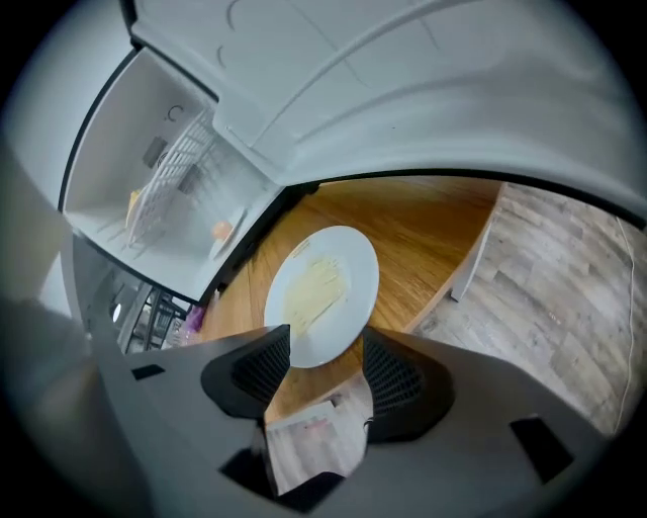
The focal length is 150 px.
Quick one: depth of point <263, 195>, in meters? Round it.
0.32
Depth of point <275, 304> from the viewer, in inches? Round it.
7
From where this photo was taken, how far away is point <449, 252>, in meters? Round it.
0.10
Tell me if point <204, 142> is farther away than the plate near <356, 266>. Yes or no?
yes
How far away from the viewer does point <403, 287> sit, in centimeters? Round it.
11
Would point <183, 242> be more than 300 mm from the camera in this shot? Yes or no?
yes
